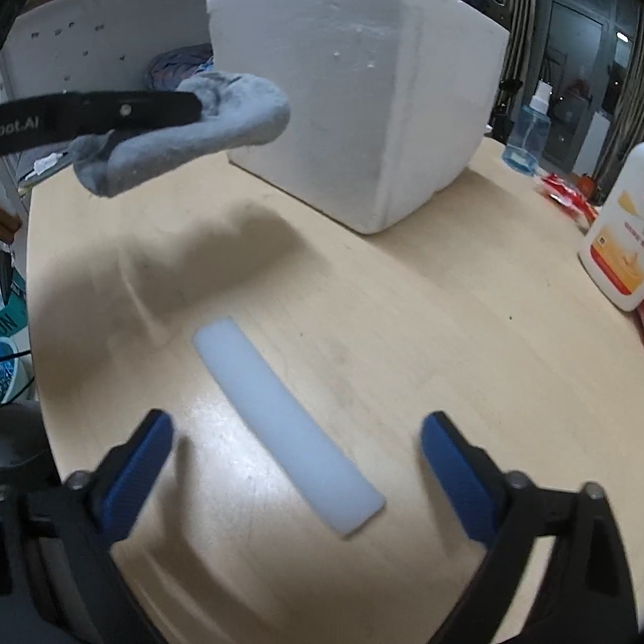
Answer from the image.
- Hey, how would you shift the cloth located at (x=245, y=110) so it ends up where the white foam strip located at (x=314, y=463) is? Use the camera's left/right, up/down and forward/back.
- right: 0.03 m, down: 0.15 m, forward: 0.01 m
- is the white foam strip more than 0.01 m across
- yes
